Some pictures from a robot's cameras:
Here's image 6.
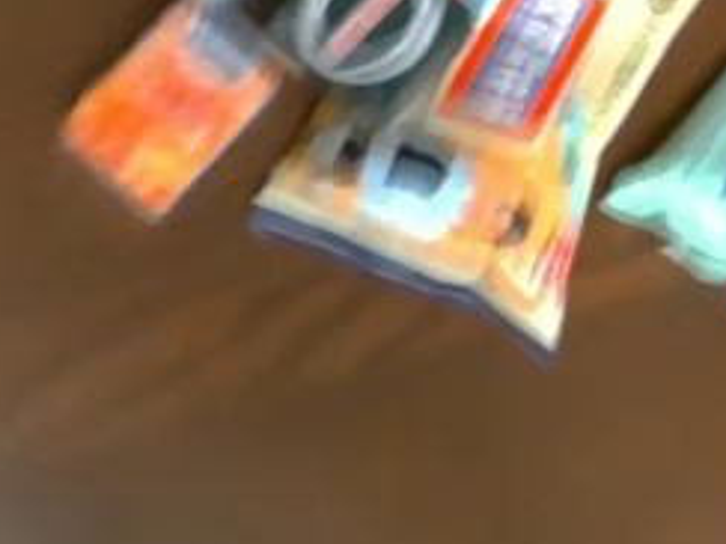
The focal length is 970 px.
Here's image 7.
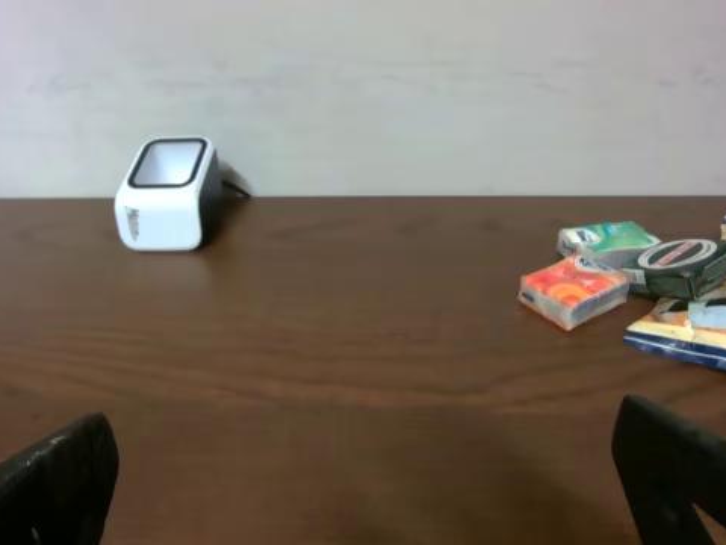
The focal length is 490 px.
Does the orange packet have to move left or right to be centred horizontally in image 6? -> right
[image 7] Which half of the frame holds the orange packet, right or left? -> right
